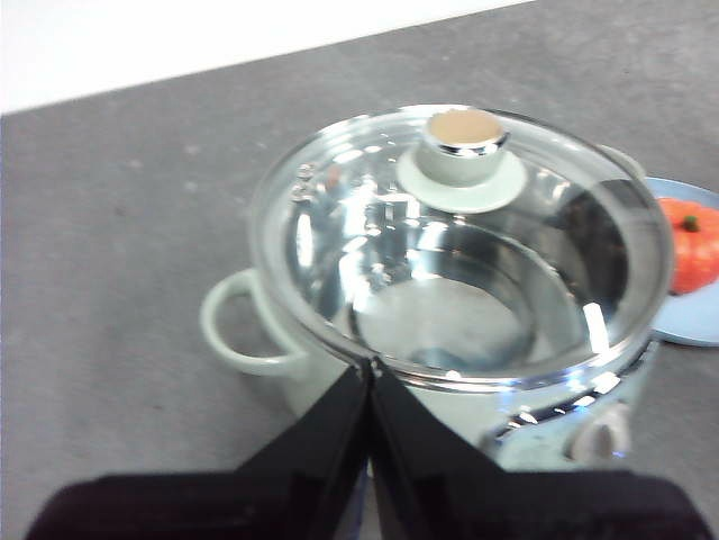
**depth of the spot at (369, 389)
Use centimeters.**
11.0cm

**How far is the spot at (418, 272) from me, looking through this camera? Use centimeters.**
43.0cm

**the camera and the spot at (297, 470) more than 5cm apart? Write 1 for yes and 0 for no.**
1

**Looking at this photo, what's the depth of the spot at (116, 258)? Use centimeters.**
48.7cm

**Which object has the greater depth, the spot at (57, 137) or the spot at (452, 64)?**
the spot at (452, 64)

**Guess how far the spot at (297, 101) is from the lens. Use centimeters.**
68.8cm

